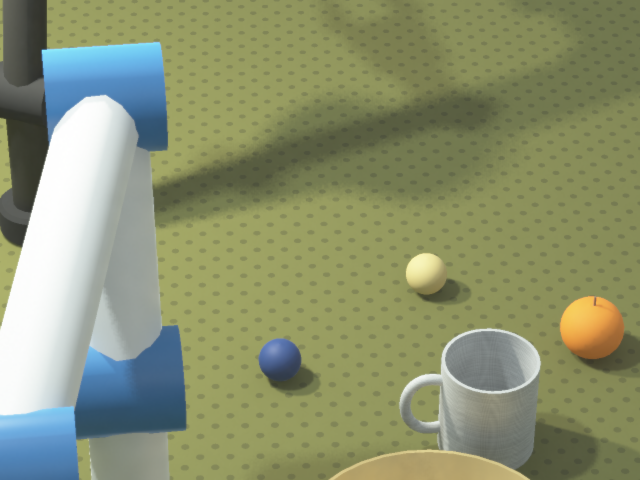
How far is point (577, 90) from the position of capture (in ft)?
8.568

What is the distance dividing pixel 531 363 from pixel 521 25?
2.231 ft

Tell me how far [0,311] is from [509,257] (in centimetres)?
50.3

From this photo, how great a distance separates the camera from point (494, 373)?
7.128ft

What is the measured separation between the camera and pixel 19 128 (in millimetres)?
2314

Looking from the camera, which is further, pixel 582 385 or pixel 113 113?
pixel 582 385

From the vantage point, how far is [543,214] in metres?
2.437

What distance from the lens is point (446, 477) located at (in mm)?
2096

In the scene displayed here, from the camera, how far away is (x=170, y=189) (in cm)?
246.6

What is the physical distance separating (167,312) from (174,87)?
38.1cm

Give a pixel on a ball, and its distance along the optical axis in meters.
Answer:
(280, 359), 2.207 meters

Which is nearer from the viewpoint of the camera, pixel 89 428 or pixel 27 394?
pixel 27 394

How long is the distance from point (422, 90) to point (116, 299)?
79.1 cm

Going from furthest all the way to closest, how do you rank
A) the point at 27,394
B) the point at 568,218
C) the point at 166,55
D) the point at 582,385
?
the point at 166,55
the point at 568,218
the point at 582,385
the point at 27,394

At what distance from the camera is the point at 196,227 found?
7.927 ft

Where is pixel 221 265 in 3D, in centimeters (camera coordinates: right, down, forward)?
(-9.7, 2.5, 236.8)

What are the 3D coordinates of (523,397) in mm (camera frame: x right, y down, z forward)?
(177, 137, 2092)

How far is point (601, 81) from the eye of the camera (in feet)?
8.613
